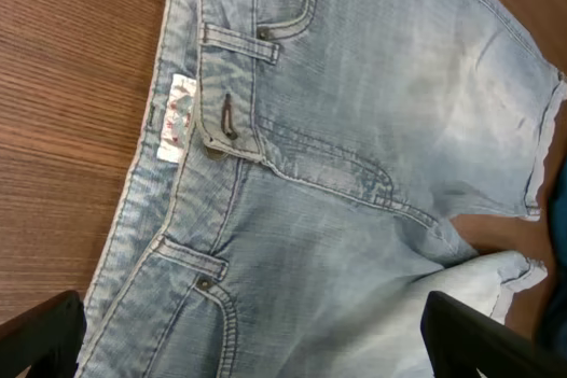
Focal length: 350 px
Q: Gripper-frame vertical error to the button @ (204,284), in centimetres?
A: 9 cm down.
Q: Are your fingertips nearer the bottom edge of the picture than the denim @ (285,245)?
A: Yes.
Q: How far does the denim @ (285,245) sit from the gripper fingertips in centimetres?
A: 18 cm.
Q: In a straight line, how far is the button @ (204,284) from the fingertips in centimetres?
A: 15 cm.
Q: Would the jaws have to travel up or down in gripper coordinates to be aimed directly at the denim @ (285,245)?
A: Down.
